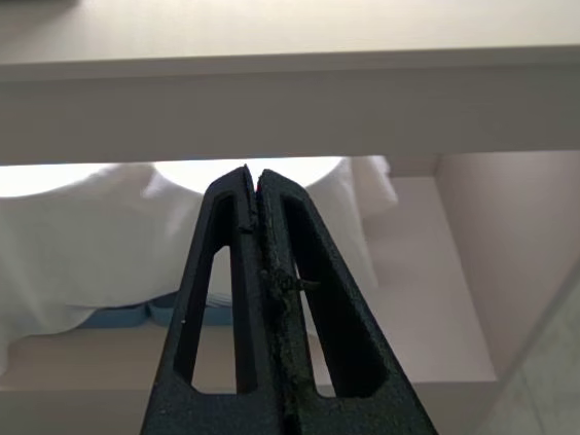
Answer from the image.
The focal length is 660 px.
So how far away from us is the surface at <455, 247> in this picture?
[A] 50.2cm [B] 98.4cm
B
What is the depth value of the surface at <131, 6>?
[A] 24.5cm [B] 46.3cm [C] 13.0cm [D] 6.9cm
B
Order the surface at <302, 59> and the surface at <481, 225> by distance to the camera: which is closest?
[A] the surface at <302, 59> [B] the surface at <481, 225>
A
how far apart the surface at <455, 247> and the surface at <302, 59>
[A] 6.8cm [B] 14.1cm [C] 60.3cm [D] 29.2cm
C
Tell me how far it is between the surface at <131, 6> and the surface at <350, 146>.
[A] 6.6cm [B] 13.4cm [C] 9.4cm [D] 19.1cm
D
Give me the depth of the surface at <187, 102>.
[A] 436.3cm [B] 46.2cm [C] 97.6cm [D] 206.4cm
B
